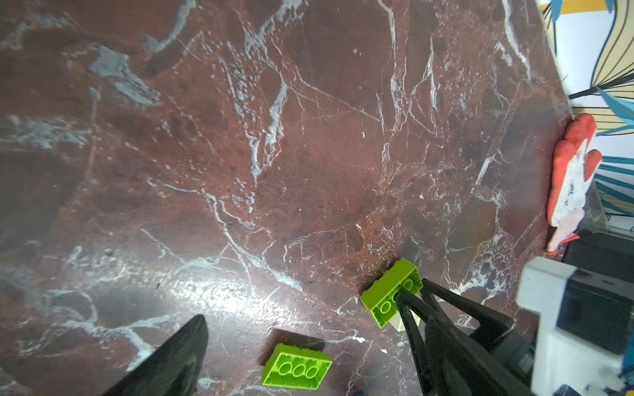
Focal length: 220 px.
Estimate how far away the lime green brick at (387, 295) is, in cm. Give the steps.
Real size ≈ 6.5 cm
Edges: (370, 312), (416, 269)
Apparent size = √((416 − 370)² + (312 − 269)²) = 63 px
Depth = focal length × real size ÷ apparent size = 220 × 6.5 ÷ 63 = 22.7 cm
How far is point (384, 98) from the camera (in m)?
0.193
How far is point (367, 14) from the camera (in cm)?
16.9
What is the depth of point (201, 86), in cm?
13.7
